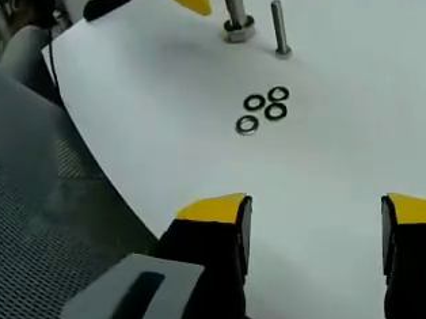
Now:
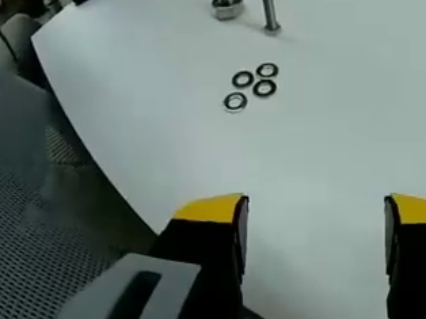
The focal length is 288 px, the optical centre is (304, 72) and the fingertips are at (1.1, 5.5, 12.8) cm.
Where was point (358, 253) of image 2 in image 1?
[359, 261]
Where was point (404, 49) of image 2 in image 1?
[412, 71]
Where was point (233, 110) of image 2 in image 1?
[245, 132]
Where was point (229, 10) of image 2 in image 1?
[241, 33]
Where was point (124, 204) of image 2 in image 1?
[133, 218]
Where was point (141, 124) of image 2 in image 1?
[153, 142]
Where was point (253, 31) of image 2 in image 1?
[264, 55]
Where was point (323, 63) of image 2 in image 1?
[333, 86]
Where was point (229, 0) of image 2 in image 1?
[241, 23]
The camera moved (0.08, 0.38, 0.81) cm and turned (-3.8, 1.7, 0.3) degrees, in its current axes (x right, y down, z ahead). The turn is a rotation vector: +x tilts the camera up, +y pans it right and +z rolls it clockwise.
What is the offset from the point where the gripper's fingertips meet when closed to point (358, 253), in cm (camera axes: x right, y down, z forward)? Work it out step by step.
Same point in image 1: (359, 261)
Lens distortion: too large to triangulate
Depth by eye ≈ 13.6 cm
Right of the camera ≈ 3.1 cm
Down from the camera ≈ 10.1 cm
Offset = (right, down, depth) − fingertips = (3.1, 10.1, 13.6) − (1.1, 5.5, 12.8) = (2.0, 4.6, 0.8) cm
If I closed now, would that point be between the fingertips? no
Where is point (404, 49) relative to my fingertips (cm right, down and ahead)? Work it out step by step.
Same point in image 1: (412, 71)
Lens distortion: small
Without the rotation = (412, 71) rotated by (3.8, -1.7, -0.3) degrees = (403, 51)
Shift in y = 51 − 49 = 2 px, too small to triangulate
Depth by eye ≈ 25.3 cm
Right of the camera ≈ 9.3 cm
Down from the camera ≈ -2.1 cm
Offset = (right, down, depth) − fingertips = (9.3, -2.1, 25.3) − (1.1, 5.5, 12.8) = (8.2, -7.6, 12.5) cm
If I closed now, would that point be between the fingertips? no
